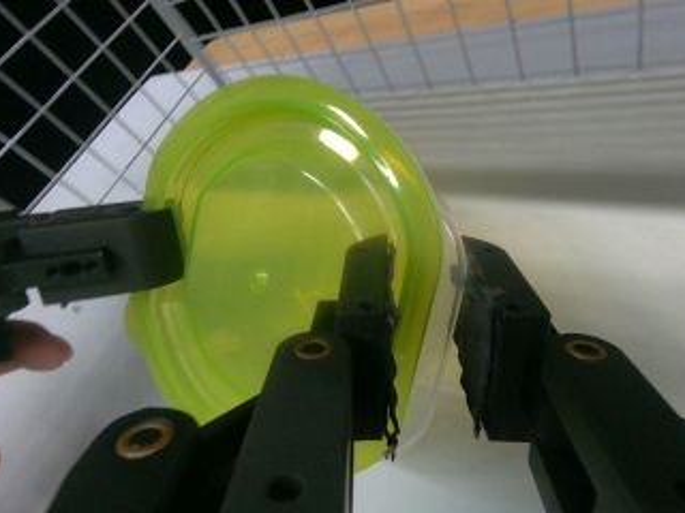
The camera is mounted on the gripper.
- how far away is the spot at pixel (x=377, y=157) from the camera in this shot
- 4.4 inches.
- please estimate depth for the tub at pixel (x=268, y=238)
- 5.2 inches.
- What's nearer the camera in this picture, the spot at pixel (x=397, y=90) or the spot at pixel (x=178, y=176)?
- The spot at pixel (x=178, y=176).
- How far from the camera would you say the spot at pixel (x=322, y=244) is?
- 4.8 inches.
